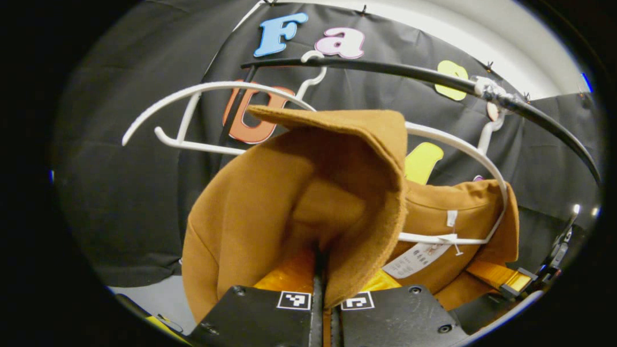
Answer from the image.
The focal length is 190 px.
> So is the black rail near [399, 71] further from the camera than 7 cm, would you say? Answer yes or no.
yes
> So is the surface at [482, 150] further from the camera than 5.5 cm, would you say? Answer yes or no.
yes
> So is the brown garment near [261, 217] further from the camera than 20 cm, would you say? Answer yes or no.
no
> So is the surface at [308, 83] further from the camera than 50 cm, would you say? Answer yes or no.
no
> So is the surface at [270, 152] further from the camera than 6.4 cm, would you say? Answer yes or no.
yes
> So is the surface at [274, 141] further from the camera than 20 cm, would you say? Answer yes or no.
no
